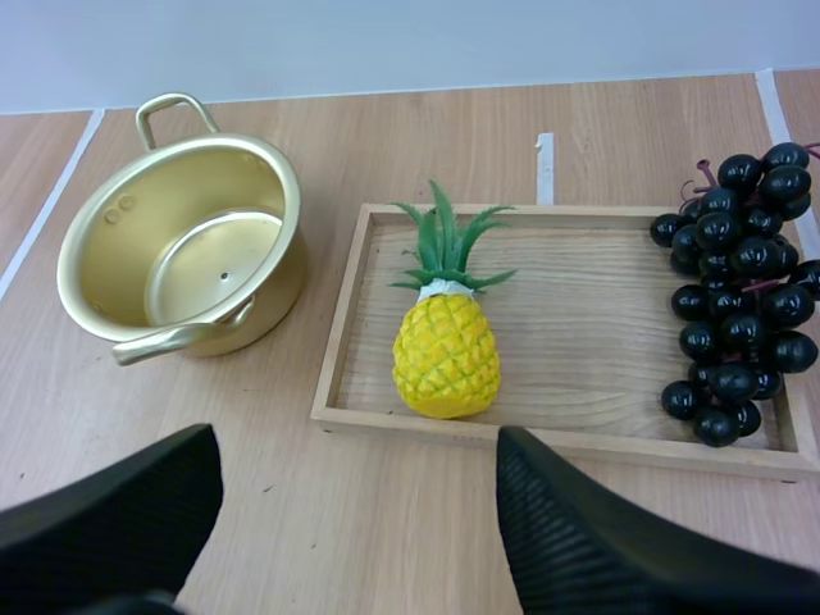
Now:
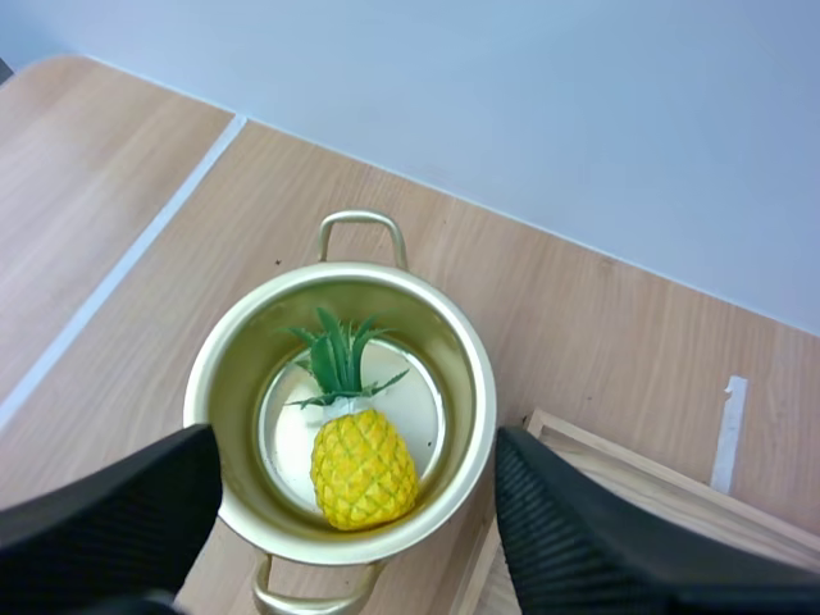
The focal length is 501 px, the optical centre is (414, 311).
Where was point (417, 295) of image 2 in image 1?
[227, 146]
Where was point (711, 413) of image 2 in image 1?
[527, 166]
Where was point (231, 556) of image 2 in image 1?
[151, 407]
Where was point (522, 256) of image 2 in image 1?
[346, 118]
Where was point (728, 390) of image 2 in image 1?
[538, 145]
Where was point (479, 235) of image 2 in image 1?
[308, 117]
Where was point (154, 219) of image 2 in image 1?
[45, 206]
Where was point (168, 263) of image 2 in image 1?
[63, 231]
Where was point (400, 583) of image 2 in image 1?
[290, 376]
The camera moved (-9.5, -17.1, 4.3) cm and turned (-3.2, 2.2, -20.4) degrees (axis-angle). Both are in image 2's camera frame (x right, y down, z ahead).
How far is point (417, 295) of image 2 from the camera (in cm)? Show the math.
Same point in image 1: (227, 146)
Lens distortion: small
Without the rotation = (227, 146) rotated by (3.2, -2.2, 20.4) degrees = (278, 52)
Parallax in y = 52 - 295 = -243 px
Pixels from centre = 52 - 311 = -259 px
Depth = (focal length * move down - pixels from centre * move ahead) / parallax = (501 * (-17.1) - (-259) * 4.3) / (-243) = (-8567.1 - (-1113.7)) / (-243) = -7453.4 / (-243) = 30.7 cm
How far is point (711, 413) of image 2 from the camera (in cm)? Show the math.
Same point in image 1: (527, 166)
Lens distortion: small
Without the rotation = (527, 166) rotated by (3.2, -2.2, 20.4) degrees = (557, 183)
Parallax in y = 183 - 413 = -230 px
Pixels from centre = 183 - 311 = -128 px
Depth = (focal length * move down - pixels from centre * move ahead) / parallax = (501 * (-17.1) - (-128) * 4.3) / (-230) = (-8567.1 - (-550.4)) / (-230) = -8016.7 / (-230) = 34.9 cm
